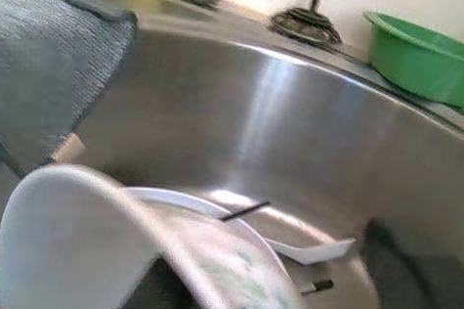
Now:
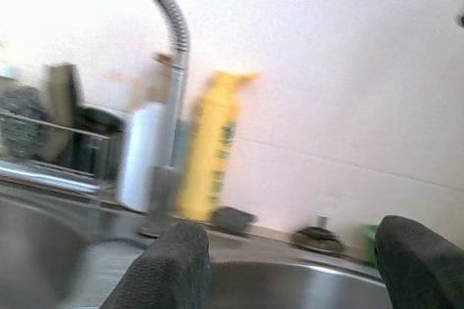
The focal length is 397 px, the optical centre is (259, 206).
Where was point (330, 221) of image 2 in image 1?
[326, 1]
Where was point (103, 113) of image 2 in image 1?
out of view
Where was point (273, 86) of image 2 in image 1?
out of view
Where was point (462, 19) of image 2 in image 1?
out of view
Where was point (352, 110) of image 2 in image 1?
out of view
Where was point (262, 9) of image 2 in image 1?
out of view
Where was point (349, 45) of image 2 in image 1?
out of view
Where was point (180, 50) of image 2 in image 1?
out of view
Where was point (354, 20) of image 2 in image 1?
out of view
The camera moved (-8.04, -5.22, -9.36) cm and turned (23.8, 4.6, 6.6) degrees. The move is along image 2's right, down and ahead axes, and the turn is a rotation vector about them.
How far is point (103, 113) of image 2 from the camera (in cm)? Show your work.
Same point in image 1: out of view, so can't triangulate
Depth by eye ≈ 49.2 cm
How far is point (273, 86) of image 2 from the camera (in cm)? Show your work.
Same point in image 1: out of view, so can't triangulate
Depth by eye ≈ 53.5 cm
